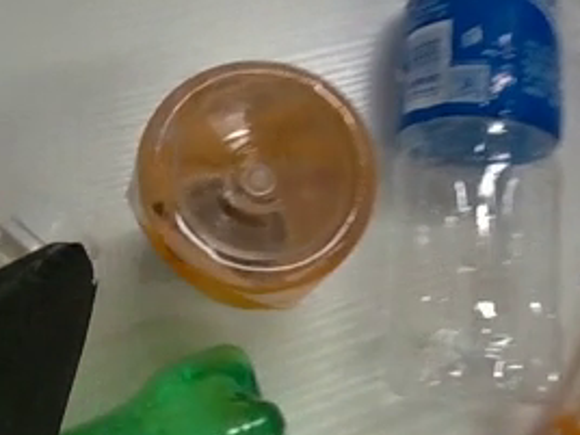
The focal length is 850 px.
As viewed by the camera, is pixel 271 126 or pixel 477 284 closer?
pixel 271 126

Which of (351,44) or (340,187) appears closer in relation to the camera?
(340,187)

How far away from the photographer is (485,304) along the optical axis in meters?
0.325

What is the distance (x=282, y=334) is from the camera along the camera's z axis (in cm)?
32.7

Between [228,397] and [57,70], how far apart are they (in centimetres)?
14.8

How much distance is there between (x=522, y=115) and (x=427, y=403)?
0.117 m

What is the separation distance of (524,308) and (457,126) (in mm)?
79

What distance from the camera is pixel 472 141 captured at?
303 mm

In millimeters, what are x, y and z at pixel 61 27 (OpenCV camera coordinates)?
(-90, -76, 340)

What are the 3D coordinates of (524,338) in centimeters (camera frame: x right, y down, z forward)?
(9.1, 4.7, 32.3)

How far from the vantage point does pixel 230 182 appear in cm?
21.7

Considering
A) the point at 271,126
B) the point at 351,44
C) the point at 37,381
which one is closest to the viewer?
the point at 37,381

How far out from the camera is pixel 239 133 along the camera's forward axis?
0.220 metres

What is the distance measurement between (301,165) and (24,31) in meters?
0.168

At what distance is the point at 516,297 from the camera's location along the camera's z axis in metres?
0.324

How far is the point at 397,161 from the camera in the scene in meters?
0.344

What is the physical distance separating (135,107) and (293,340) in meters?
0.110

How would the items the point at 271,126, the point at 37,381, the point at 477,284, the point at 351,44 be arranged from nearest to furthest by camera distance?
the point at 37,381 < the point at 271,126 < the point at 477,284 < the point at 351,44

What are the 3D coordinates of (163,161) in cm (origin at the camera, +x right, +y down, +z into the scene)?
(-3.1, -1.4, 21.6)

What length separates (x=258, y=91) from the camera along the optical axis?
22.4 cm

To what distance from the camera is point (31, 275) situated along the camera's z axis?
13.2 centimetres

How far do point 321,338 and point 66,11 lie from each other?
0.164 metres

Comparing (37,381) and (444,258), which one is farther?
(444,258)
